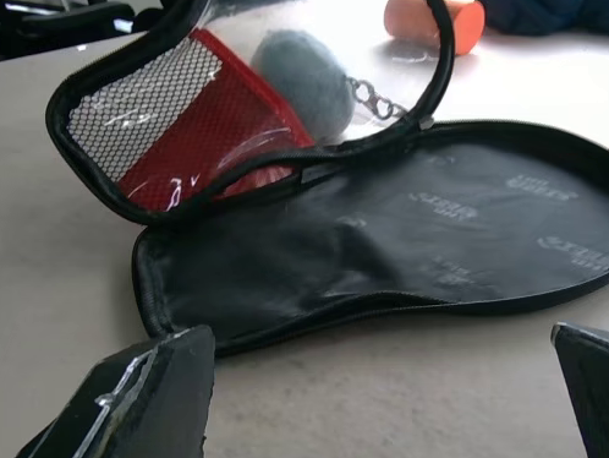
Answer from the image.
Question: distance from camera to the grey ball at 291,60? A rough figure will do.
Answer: 29 centimetres

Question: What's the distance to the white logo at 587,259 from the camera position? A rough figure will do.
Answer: 20 centimetres

